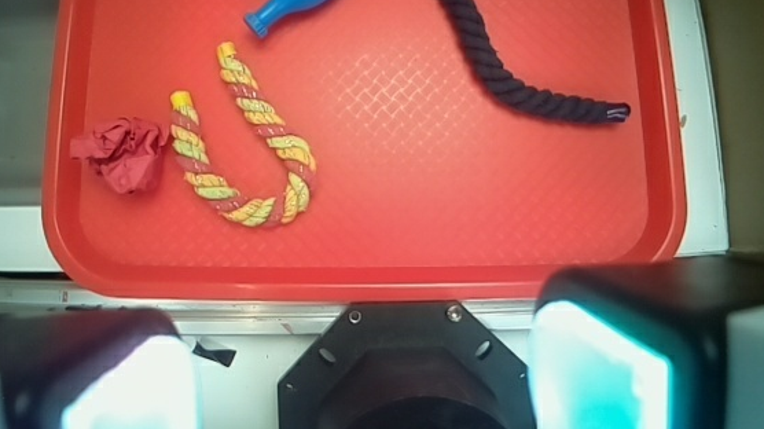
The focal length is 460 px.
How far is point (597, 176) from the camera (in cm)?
30.5
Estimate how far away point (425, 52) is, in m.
0.314
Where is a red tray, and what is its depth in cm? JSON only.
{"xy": [451, 194], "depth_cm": 30.3}
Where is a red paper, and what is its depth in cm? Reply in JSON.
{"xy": [121, 149], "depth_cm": 27.0}
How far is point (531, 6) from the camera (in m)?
0.319
